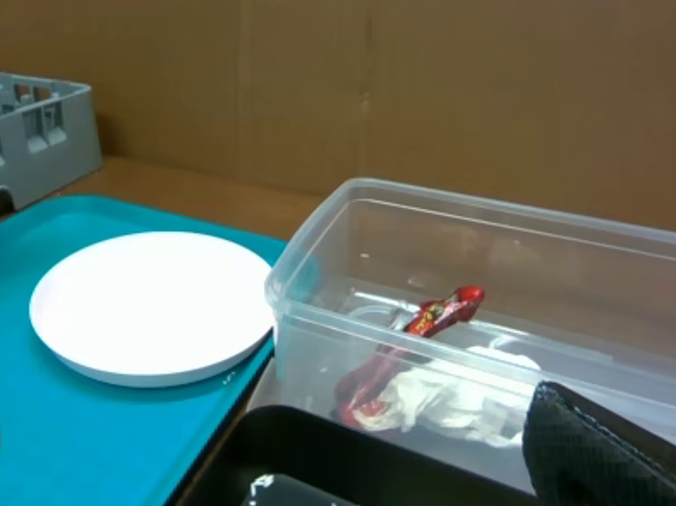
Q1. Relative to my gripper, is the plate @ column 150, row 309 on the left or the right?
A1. left

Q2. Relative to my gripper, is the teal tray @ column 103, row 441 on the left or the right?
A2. left

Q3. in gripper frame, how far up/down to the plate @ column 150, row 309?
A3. down: 17.5 centimetres

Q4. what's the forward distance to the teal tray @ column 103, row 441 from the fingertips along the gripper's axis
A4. 16.0 centimetres

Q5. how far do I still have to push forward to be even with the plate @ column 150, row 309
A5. 28.0 centimetres

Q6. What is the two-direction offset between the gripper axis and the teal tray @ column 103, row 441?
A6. left: 8.9 centimetres, down: 18.2 centimetres

